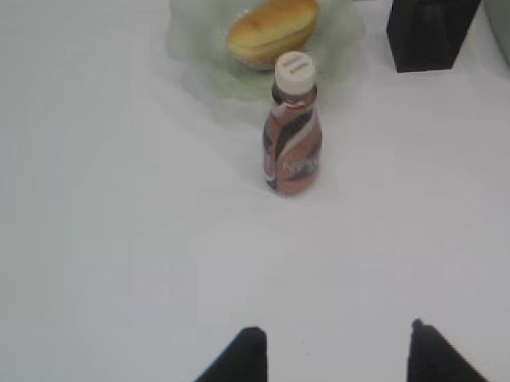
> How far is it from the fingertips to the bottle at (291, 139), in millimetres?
About 350 mm from the bottle at (291, 139).
